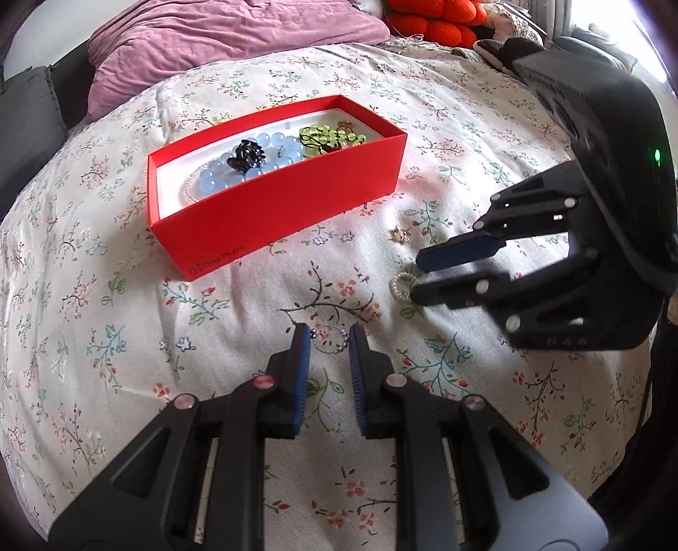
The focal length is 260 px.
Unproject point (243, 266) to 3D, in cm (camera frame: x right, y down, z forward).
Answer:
(-5.5, 0.0, 16.4)

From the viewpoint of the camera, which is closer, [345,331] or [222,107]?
[345,331]

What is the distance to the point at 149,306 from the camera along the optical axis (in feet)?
0.463

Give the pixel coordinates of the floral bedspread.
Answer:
(126, 321)

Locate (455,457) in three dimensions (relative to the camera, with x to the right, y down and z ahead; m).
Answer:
(0.039, 0.059, 0.057)

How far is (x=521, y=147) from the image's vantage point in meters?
0.255

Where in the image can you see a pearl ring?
(401, 286)

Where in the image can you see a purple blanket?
[220,38]

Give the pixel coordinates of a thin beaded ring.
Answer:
[328, 338]

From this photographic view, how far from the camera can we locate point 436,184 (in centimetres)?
20.3

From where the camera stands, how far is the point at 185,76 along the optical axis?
0.323 m

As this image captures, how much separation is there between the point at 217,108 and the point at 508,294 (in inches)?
13.99

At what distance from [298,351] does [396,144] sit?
0.150m

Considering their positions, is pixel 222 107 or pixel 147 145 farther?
pixel 222 107

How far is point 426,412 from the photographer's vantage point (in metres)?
0.063

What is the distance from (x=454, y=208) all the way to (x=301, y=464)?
0.202 meters

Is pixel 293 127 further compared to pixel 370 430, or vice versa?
pixel 293 127

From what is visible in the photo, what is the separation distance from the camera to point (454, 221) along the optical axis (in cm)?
18.0

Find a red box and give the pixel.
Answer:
(271, 216)

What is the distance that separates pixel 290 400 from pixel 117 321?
146 mm

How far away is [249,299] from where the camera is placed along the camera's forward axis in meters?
0.149

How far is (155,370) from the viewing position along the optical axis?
0.392ft

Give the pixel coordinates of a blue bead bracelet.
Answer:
(237, 169)
